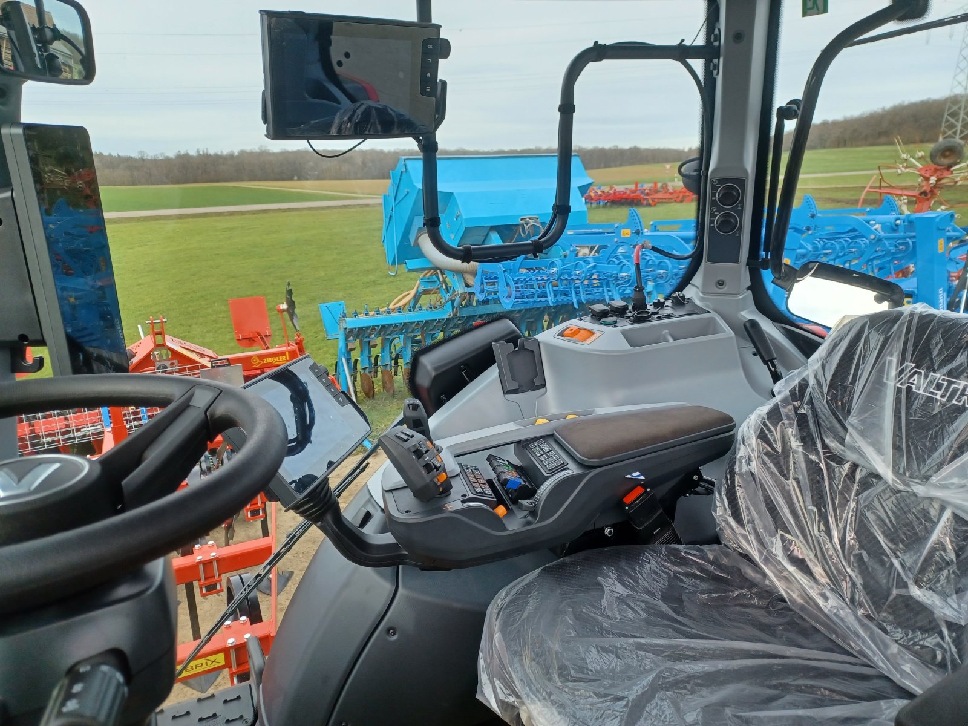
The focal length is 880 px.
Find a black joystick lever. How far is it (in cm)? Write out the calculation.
Pixel: (416, 462)
Endpoints: (389, 430), (441, 493)
Span in the image = sqrt((441 - 389)**2 + (493 - 430)**2) = 82 px
Physical span ~ 12.0 cm
Distance from the camera = focal length * physical span / span in the image = 880 * 12.0 / 82 = 128.8 cm
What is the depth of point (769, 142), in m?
1.892
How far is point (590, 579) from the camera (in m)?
1.322
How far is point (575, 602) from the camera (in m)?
1.278
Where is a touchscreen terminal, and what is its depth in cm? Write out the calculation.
Pixel: (348, 77)
Endpoints: (264, 71), (435, 80)
Span in the image = sqrt((435 - 264)**2 + (80 - 71)**2) = 171 px
Physical span ~ 29.2 cm
Distance from the camera = focal length * physical span / span in the image = 880 * 29.2 / 171 = 150.3 cm
